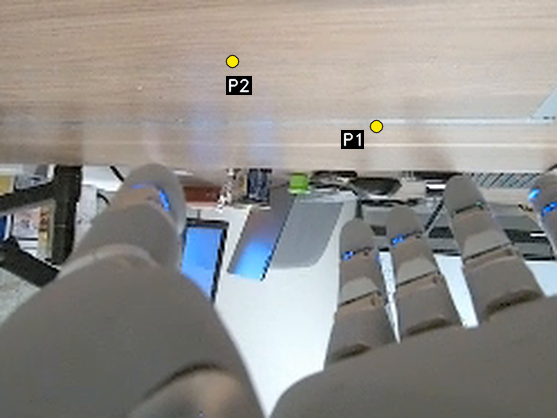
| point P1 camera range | 47.3 centimetres |
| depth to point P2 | 33.1 centimetres |
